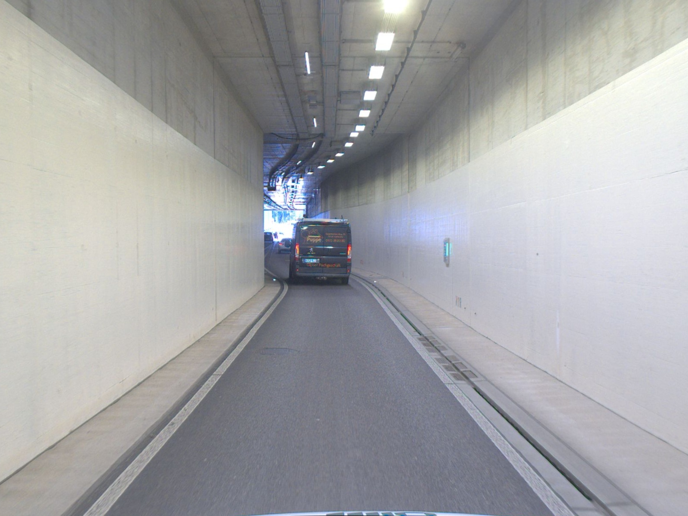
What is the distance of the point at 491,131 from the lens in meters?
11.6

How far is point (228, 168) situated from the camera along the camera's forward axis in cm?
1466

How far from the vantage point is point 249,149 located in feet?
62.2

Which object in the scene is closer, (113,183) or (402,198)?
(113,183)

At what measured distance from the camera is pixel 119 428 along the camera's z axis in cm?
591

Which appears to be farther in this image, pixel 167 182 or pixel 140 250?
pixel 167 182

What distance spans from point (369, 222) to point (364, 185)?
79.2 inches

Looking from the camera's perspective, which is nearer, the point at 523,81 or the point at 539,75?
the point at 539,75

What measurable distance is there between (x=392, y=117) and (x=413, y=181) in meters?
2.97

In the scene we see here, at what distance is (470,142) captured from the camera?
522 inches

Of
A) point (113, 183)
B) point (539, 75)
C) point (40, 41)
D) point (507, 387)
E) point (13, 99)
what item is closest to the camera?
point (13, 99)

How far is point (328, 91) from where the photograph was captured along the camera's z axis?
606 inches

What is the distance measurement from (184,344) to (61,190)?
16.1ft

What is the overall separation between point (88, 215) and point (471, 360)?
5597mm

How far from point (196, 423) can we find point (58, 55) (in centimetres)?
314

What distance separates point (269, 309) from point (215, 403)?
371 inches

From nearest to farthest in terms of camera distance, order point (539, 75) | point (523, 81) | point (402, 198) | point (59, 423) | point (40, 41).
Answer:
point (40, 41), point (59, 423), point (539, 75), point (523, 81), point (402, 198)

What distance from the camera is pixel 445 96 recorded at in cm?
1625

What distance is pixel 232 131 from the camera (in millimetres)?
15431

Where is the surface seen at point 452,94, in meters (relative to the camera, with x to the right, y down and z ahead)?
(2.40, -3.46, 15.42)

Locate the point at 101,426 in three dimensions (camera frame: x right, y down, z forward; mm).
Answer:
(-2057, 1365, 5908)

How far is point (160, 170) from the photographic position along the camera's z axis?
8.70m

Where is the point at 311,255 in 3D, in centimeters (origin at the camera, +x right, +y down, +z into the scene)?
(-112, -8, 2361)
